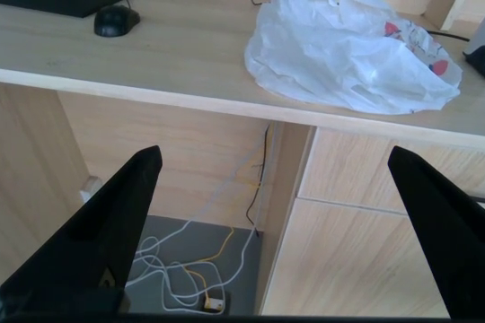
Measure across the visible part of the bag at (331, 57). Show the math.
Physical span: about 28.1 cm
Edges: (244, 57), (450, 57)
Apparent span = 450 - 244 = 206 px
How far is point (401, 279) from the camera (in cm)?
56.5
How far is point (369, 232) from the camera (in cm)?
47.4
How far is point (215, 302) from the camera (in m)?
1.091
